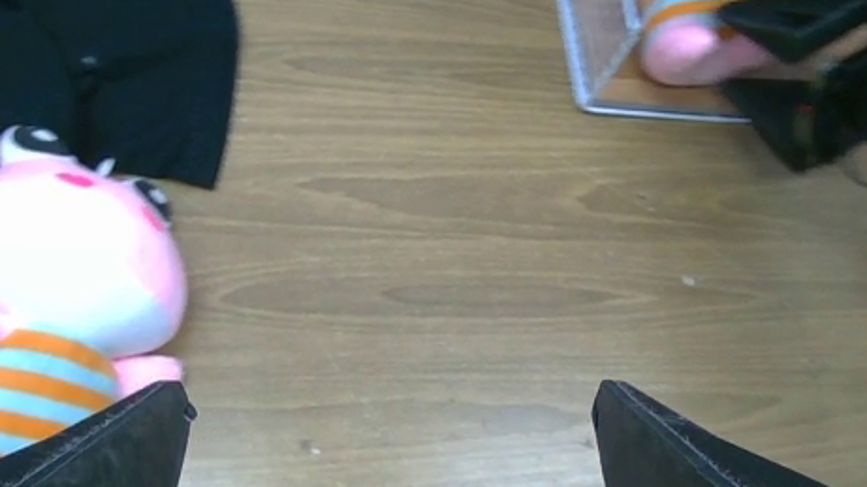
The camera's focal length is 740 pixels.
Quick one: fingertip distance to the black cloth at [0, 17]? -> 41.5 centimeters.
